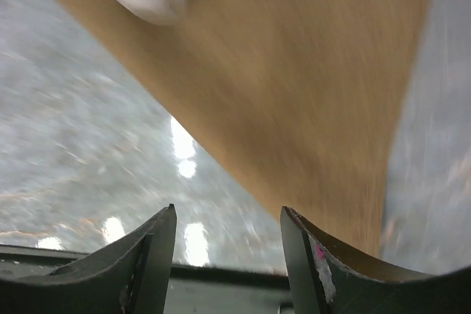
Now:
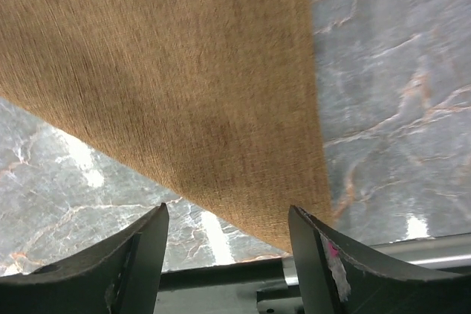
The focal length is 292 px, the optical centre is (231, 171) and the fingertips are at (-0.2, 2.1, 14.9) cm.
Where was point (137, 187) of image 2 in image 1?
[218, 188]
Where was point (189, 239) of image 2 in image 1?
[243, 243]
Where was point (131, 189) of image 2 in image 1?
[213, 188]
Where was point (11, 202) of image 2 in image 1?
[106, 176]
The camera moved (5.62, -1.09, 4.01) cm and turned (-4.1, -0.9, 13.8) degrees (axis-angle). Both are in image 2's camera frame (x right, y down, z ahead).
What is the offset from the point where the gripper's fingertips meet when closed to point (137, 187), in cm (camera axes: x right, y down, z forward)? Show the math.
Same point in image 1: (218, 188)
Lens distortion: small
Corrected for the turn = (218, 188) rotated by (4.1, 0.9, -13.8) degrees = (224, 169)
Parallax in x = 224 - 137 = 87 px
Pixels from centre = 224 - 231 = -7 px
Depth = (focal length · move right - pixels from centre · move ahead) / parallax = (292 · 5.62 - (-7) · 4.01) / 87 = (1641.04 - (-28.07)) / 87 = 1669.11 / 87 = 19.2 cm
Right of the camera = (x - centre x) · depth / focal length = (137 - 231) · 19.2 / 292 = -6.2 cm
Down from the camera = (y - centre y) · depth / focal length = (187 - 171) · 19.2 / 292 = 1.1 cm
Offset = (right, down, depth) - fingertips = (-6.2, 1.1, 19.2) - (-0.2, 2.1, 14.9) = (-6.0, -1.0, 4.3) cm
Between the fingers? no
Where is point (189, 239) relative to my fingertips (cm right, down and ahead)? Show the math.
Same point in image 1: (243, 243)
Lens distortion: small
Corrected for the turn = (243, 243) rotated by (4.1, 0.9, -13.8) degrees = (261, 216)
Parallax in x = 261 - 189 = 72 px
Pixels from centre = 261 - 231 = 30 px
Depth = (focal length · move right - pixels from centre · move ahead) / parallax = (292 · 5.62 - 30 · 4.01) / 72 = (1641.04 - 120.3) / 72 = 1520.74 / 72 = 21.1 cm
Right of the camera = (x - centre x) · depth / focal length = (189 - 231) · 21.1 / 292 = -3.0 cm
Down from the camera = (y - centre y) · depth / focal length = (239 - 171) · 21.1 / 292 = 4.9 cm
Offset = (right, down, depth) - fingertips = (-3.0, 4.9, 21.1) - (-0.2, 2.1, 14.9) = (-2.8, 2.8, 6.2) cm
Between the fingers? no
